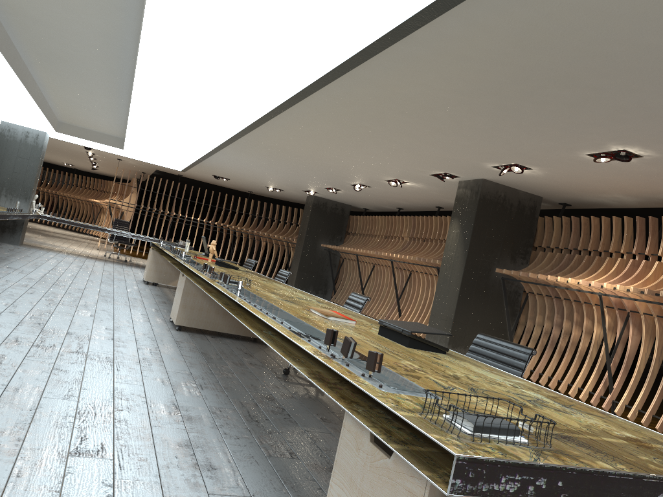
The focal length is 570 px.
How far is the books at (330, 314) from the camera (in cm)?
367.7
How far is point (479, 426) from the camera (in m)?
1.47
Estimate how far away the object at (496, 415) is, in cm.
147.0
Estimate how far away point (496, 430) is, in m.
1.47
